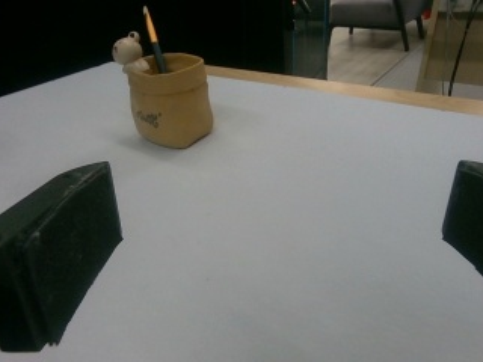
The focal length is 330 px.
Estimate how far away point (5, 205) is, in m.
0.276
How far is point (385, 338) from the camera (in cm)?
15.9
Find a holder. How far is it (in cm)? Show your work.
Pixel: (166, 98)
Edges: (132, 107), (207, 96)
Size in pixels = sqrt((207 - 132)^2 + (107 - 96)^2) = 76 px
Real size ≈ 7.5 cm
Depth = focal length * real size / size in pixels = 330 * 7.5 / 76 = 32.6 cm
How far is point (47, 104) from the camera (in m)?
0.475
